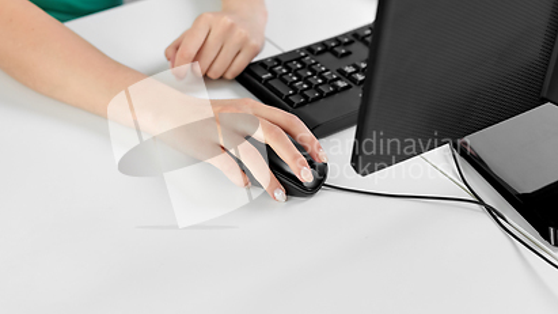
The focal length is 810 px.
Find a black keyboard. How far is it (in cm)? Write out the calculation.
Pixel: (315, 80)
Endpoints: (250, 91), (365, 70)
Size in pixels = sqrt((365 - 250)**2 + (91 - 70)**2) = 117 px
Actual size ~ 14.7 cm
Distance from the camera = focal length * actual size / size in pixels = 810 * 14.7 / 117 = 101.8 cm
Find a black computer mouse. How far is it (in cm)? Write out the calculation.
Pixel: (288, 173)
Endpoints: (228, 152), (323, 182)
Size in pixels = sqrt((323 - 228)**2 + (182 - 152)**2) = 100 px
Actual size ~ 10.9 cm
Distance from the camera = focal length * actual size / size in pixels = 810 * 10.9 / 100 = 88.3 cm
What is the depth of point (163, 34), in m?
1.162
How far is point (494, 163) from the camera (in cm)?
91.8
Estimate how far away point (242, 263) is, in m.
0.830
